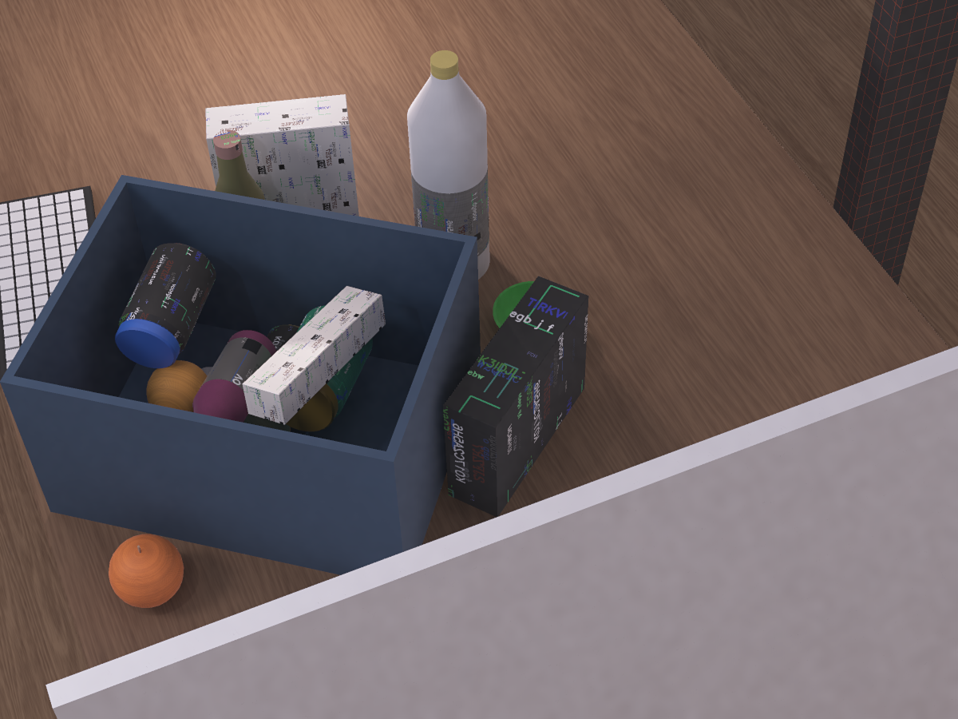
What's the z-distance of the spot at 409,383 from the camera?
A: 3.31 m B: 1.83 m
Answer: B
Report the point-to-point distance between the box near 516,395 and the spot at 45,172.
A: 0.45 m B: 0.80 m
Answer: B
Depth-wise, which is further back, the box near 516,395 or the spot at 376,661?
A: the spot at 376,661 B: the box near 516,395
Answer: B
